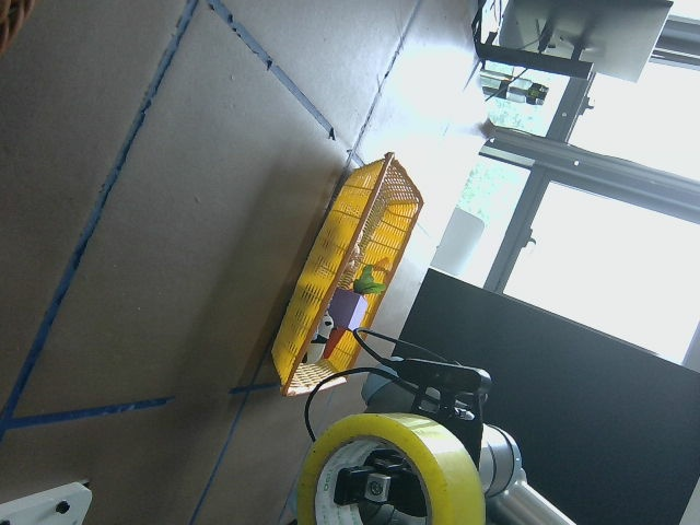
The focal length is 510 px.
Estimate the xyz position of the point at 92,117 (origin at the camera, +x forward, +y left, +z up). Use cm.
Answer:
(38.0, 19.3, 11.1)

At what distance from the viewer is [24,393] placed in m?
0.41

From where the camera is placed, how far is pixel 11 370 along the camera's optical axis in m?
0.40

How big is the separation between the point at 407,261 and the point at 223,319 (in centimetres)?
73.0

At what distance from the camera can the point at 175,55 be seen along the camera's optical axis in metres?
0.43

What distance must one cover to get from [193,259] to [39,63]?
0.813 ft

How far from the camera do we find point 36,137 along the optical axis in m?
0.35

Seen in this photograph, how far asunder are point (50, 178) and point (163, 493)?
46.7cm

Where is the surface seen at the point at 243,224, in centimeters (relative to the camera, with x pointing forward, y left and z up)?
(60.1, 12.7, 4.8)

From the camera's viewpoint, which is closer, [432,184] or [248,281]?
[248,281]

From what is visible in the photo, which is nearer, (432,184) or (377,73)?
(377,73)

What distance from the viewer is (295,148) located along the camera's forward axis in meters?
0.64

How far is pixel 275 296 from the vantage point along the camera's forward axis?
735mm

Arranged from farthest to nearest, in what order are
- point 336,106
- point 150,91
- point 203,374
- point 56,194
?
1. point 336,106
2. point 203,374
3. point 150,91
4. point 56,194

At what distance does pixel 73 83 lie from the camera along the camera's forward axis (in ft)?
1.17

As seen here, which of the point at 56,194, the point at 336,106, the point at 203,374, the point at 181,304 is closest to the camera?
the point at 56,194

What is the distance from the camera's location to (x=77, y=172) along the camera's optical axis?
1.262ft

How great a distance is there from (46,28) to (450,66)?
85.1 centimetres

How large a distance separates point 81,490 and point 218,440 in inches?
9.82

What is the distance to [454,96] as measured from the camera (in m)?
1.13

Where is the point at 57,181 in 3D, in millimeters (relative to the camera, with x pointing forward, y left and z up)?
(374, 216, 62)

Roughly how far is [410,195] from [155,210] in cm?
56.1
